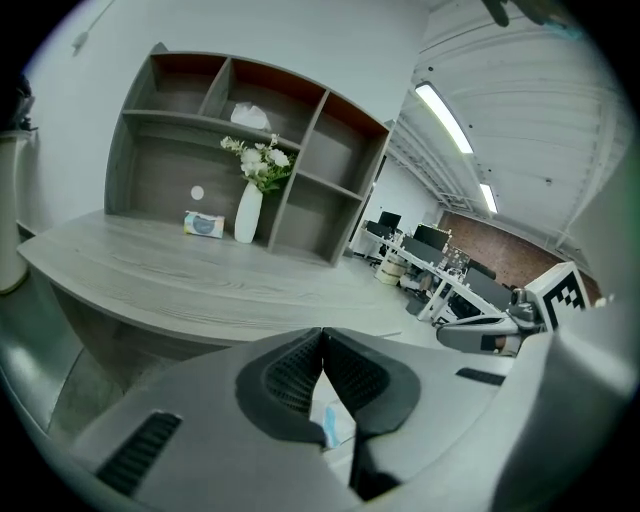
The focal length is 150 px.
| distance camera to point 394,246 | 2.54m. |
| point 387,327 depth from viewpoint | 0.32m. |
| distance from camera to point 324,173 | 0.51m. |
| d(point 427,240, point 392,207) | 1.85m. |
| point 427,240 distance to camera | 2.09m. |
